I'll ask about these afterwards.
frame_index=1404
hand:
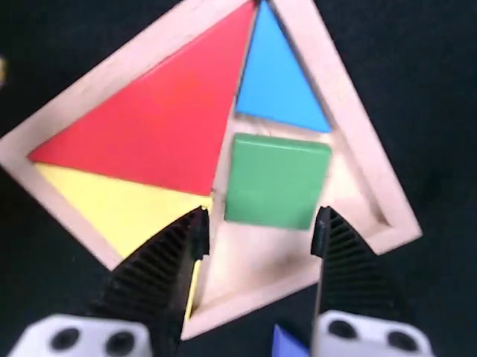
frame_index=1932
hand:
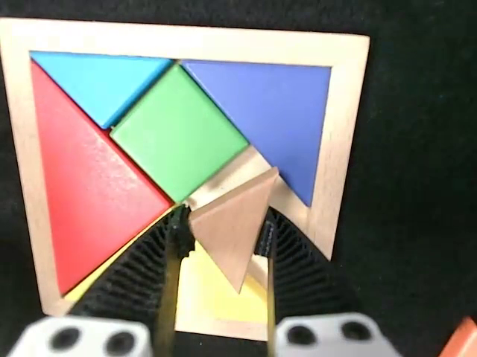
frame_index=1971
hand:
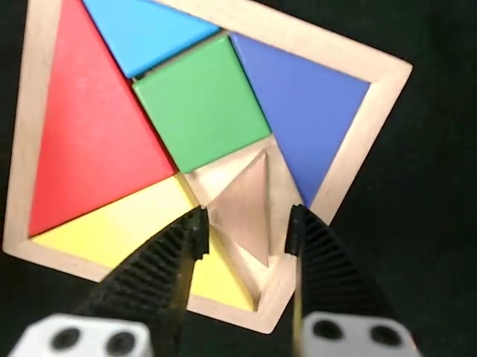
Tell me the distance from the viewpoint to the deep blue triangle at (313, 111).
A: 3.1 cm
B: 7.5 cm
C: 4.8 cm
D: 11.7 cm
D: 11.7 cm
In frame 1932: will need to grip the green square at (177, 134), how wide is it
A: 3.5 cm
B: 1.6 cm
A: 3.5 cm
